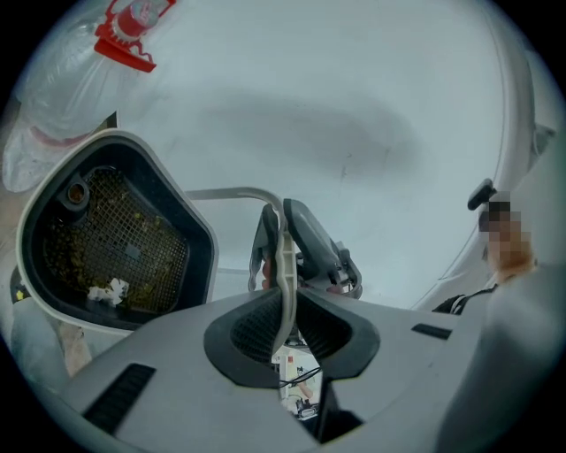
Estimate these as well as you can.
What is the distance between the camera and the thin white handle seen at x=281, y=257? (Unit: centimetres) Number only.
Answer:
11.3
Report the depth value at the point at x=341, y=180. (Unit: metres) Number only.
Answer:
0.354
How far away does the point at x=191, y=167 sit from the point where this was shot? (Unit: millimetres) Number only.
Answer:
334
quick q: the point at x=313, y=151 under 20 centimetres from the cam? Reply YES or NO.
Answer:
NO
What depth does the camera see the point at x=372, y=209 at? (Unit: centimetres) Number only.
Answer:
39.3
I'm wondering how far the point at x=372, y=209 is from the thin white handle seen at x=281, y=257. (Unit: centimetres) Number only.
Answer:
41.7
